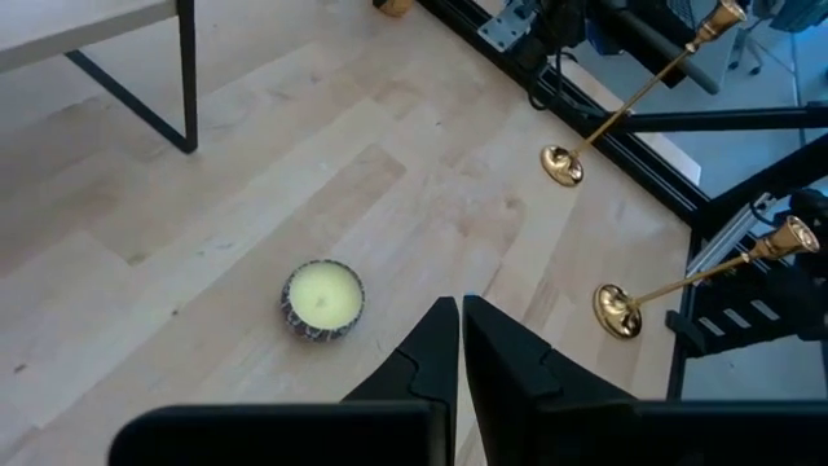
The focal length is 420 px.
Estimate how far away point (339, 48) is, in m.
0.509
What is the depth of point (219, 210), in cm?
35.0
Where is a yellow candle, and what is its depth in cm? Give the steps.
Pixel: (324, 300)
Endpoints: (293, 328), (352, 269)
Apparent size = √((352 - 293)² + (328 - 269)²) = 83 px
Real size ≈ 6.3 cm
Depth = focal length × real size / apparent size = 420 × 6.3 / 83 = 31.9 cm
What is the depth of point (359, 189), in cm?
41.9
